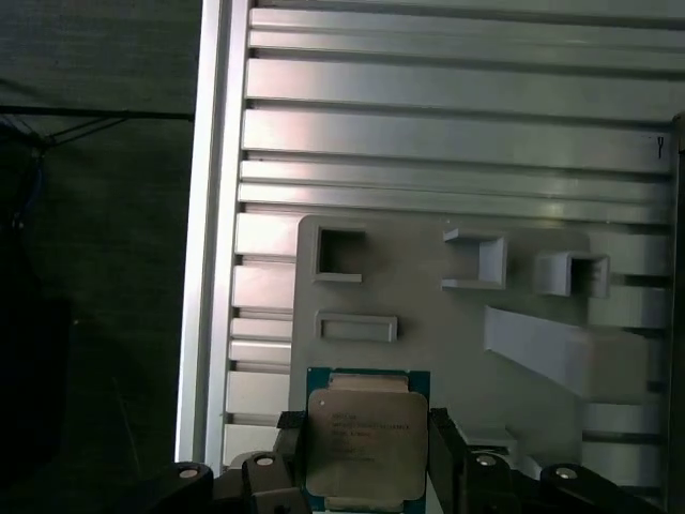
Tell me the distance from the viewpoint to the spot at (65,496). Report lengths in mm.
1148 millimetres.

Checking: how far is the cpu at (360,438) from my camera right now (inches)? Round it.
6 inches.

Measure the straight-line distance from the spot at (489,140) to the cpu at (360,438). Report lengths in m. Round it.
0.26 metres.

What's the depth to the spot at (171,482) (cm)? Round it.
10 centimetres.

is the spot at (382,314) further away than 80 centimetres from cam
No.

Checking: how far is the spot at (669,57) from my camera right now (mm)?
323 millimetres.

